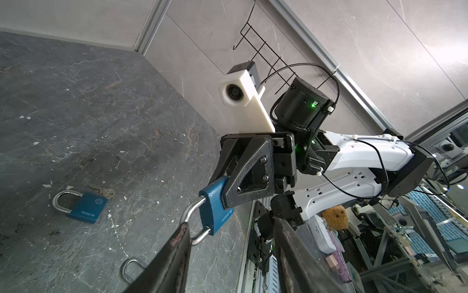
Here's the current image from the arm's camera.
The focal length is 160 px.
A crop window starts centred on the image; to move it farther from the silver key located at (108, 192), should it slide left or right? right
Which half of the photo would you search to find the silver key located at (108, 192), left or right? left
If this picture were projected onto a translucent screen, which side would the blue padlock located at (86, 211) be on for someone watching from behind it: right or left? right
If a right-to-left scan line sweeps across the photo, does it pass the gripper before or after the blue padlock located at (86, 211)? before
